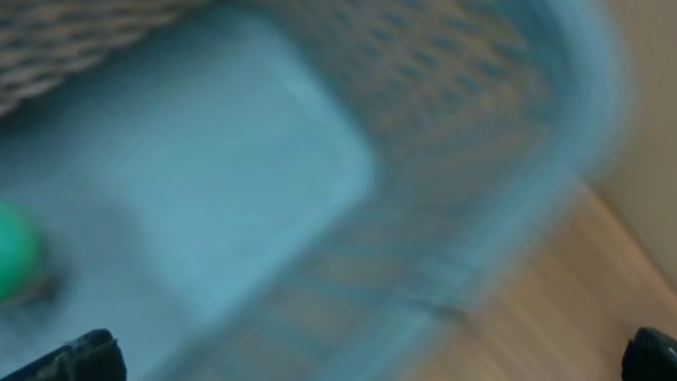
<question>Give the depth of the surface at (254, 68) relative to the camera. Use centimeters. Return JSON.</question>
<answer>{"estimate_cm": 47.1}</answer>
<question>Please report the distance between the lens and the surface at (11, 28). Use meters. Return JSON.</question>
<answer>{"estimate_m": 0.321}</answer>
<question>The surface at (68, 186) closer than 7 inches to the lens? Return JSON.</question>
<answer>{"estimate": false}</answer>
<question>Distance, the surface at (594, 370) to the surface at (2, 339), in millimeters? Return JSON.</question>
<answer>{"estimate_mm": 548}</answer>
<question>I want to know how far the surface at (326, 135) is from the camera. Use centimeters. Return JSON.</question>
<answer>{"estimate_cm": 47.6}</answer>
